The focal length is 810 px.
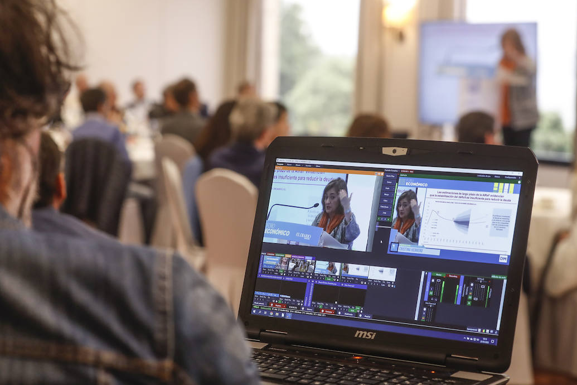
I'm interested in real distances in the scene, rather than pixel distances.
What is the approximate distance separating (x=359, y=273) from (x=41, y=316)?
70cm

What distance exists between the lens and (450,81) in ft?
23.0

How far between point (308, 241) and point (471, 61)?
5.80m

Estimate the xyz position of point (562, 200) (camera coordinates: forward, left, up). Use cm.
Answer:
(502, -172, -5)

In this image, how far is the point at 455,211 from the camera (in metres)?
1.22

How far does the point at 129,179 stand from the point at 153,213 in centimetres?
96

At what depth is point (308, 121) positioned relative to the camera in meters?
9.72

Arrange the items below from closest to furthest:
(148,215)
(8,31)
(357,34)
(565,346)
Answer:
(8,31), (565,346), (148,215), (357,34)

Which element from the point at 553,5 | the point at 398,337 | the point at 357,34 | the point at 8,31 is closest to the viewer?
the point at 8,31

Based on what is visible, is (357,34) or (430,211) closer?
(430,211)

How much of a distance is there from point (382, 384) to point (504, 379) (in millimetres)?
194

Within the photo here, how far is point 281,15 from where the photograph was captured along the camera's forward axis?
32.8 ft

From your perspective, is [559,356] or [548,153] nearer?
[559,356]

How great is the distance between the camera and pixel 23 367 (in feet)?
2.03

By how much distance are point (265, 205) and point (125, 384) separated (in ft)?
2.43

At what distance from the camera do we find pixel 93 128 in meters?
5.34

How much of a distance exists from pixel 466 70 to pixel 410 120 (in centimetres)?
159

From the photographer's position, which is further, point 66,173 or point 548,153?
point 548,153

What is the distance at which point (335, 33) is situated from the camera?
30.5 ft

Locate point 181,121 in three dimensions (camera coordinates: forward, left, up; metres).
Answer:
(6.30, 0.83, 0.55)

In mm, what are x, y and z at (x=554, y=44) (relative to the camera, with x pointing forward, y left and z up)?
(6993, -2319, 1283)

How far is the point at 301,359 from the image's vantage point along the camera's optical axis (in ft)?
3.87

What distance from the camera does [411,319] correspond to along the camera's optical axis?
1.20 m
